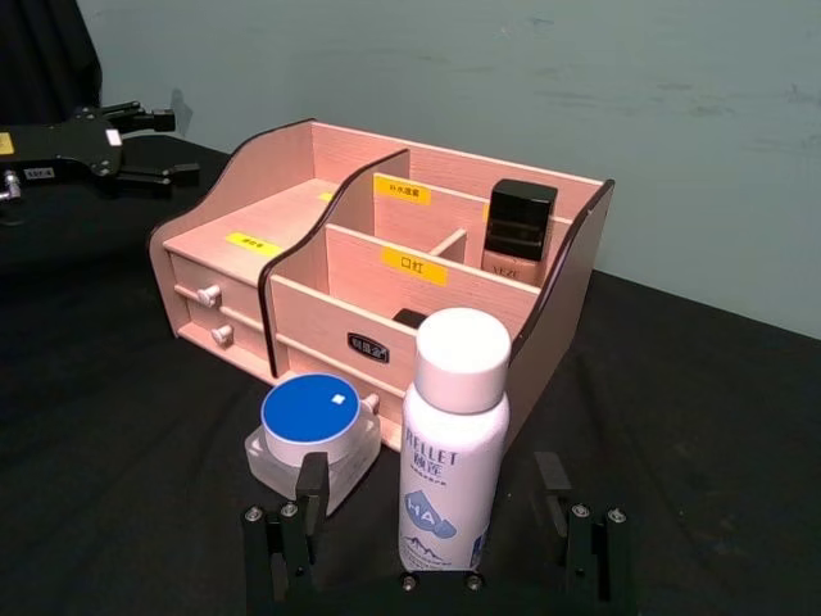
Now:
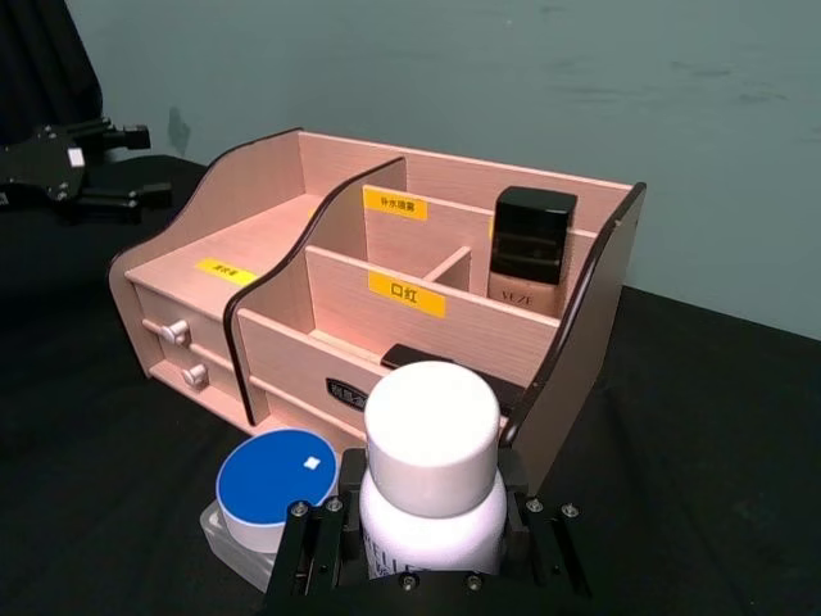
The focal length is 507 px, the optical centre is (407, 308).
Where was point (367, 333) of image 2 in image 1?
[377, 299]
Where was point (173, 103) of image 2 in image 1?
[176, 85]
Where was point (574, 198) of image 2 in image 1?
[555, 190]
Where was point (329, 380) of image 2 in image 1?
[350, 334]
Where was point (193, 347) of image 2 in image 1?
[222, 309]
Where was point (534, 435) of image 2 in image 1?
[518, 379]
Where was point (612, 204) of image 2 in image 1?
[586, 197]
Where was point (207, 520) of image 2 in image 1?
[250, 444]
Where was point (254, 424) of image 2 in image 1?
[276, 376]
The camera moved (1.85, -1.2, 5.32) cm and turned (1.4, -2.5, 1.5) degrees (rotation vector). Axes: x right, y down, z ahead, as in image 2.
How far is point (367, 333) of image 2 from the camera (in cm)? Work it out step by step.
Match in image 1: (377, 299)
Lens distortion: small
Without the rotation = (377, 299) rotated by (-1.4, 2.5, -1.5) degrees = (399, 312)
Parallax in x = 399 − 367 = 32 px
Pixels from centre = 399 − 407 = -8 px
Depth = (focal length × move right − pixels from centre × move ahead) ÷ parallax = (507 × 1.85 − (-8) × 5.32) ÷ 32 = (937.95 − (-42.56)) ÷ 32 = 980.51 ÷ 32 = 30.6 cm
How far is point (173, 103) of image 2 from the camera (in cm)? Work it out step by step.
Match in image 1: (176, 85)
Lens distortion: small
Without the rotation = (176, 85) rotated by (-1.4, 2.5, -1.5) degrees = (199, 109)
Parallax in x = 199 − 173 = 26 px
Pixels from centre = 199 − 407 = -208 px
Depth = (focal length × move right − pixels from centre × move ahead) ÷ parallax = (507 × 1.85 − (-208) × 5.32) ÷ 26 = (937.95 − (-1106.56)) ÷ 26 = 2044.51 ÷ 26 = 78.6 cm
